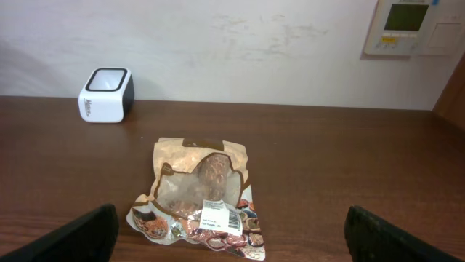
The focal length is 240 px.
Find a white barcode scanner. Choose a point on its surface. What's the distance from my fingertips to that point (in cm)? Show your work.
Where the fingertips would meet: at (229, 216), depth ~ 9.5 cm
White barcode scanner: at (105, 99), depth ~ 48.4 cm
Forward = object depth - fingertip depth = 48.4 - 9.5 = 38.9 cm
Right of the fingertips ~ -25.7 cm
Down from the fingertips ~ -9.8 cm
Total distance = sqrt(forward**2 + right**2 + down**2) = sqrt(38.9**2 + (-25.7)**2 + (-9.8)**2) = 47.6 cm
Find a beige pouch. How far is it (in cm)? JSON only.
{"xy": [199, 166], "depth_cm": 34.4}
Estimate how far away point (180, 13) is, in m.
0.533
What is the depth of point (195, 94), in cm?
63.2
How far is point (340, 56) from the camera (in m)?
0.584
